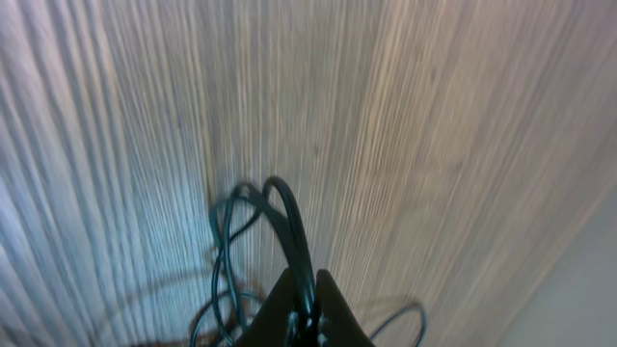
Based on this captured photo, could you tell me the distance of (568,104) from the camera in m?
0.251

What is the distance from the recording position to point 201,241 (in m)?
0.181

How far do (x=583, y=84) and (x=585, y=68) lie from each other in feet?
0.048

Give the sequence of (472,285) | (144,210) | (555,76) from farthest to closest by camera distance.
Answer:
1. (472,285)
2. (555,76)
3. (144,210)

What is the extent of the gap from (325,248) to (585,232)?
398mm

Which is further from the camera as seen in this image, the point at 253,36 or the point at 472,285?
the point at 472,285

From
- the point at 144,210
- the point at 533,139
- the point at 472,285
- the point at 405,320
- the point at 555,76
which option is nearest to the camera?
the point at 144,210

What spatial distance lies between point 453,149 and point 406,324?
0.742 feet

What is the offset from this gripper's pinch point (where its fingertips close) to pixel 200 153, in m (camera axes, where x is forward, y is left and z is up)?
(0.058, 0.053, 0.044)

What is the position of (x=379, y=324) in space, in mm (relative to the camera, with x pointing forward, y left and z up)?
(324, -73, -156)

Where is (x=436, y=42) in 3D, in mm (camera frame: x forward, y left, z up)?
(173, -70, 73)

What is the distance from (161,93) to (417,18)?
13.1cm

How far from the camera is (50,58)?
0.112 metres

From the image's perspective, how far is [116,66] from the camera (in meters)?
0.121

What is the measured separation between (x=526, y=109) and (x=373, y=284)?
0.188 metres

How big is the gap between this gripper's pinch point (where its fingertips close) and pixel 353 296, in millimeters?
199

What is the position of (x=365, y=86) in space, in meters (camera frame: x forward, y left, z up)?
(0.169, -0.031, 0.048)

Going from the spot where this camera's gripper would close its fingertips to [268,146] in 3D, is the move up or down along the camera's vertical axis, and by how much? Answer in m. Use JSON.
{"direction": "up", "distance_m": 0.049}

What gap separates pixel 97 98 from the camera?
0.408 feet

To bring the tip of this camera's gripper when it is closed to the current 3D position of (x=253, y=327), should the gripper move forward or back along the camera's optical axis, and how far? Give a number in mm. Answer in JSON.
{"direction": "back", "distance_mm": 35}

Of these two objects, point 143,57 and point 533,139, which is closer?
point 143,57

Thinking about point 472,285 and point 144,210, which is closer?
point 144,210

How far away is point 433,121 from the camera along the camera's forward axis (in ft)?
0.666

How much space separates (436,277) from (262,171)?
0.239 meters

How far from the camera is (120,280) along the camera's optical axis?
6.82 inches

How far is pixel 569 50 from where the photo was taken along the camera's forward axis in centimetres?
21.8

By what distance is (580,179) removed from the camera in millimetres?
332
